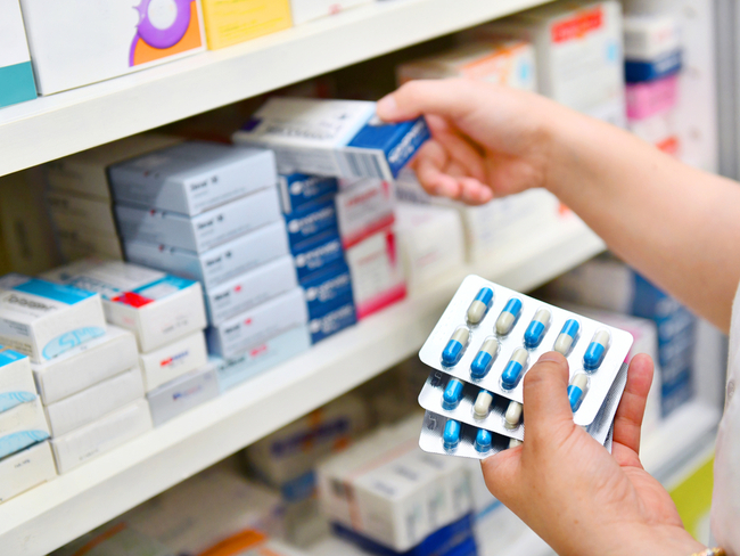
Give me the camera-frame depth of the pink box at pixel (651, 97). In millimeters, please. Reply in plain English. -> The depth is 1038 millimeters.
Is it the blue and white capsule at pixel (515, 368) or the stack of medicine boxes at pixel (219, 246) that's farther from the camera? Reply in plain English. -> The stack of medicine boxes sits farther back.
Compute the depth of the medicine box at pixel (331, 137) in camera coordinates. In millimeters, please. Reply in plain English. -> I'd say 741 millimeters.
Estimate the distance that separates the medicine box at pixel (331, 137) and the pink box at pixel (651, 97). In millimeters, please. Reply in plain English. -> approx 398 millimeters
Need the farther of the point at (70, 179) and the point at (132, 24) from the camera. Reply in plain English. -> The point at (70, 179) is more distant.
